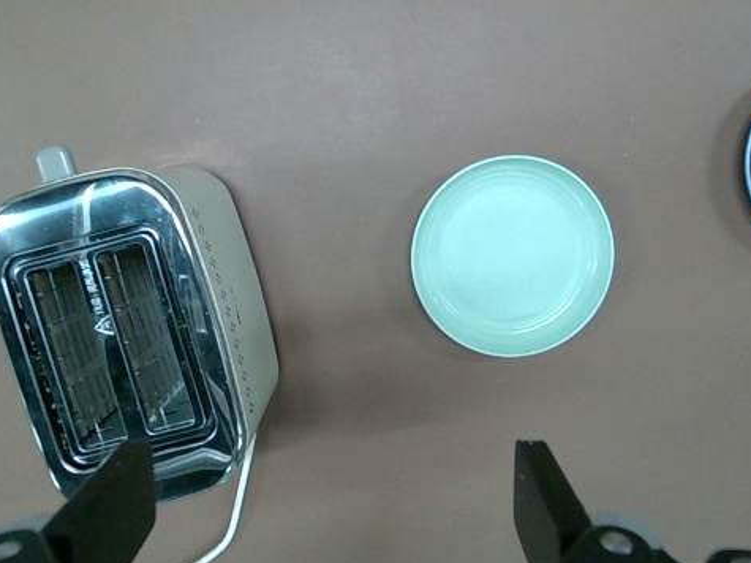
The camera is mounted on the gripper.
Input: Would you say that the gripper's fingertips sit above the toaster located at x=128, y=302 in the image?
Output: No.
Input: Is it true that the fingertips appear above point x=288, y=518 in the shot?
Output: Yes.
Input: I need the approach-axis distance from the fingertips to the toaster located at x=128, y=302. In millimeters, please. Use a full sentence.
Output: The along-axis distance from the fingertips to the toaster located at x=128, y=302 works out to 292 mm.
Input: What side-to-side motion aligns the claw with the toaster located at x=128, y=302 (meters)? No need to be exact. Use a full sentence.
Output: The side-to-side move that centers the gripper on the toaster located at x=128, y=302 is 0.17 m to the left.
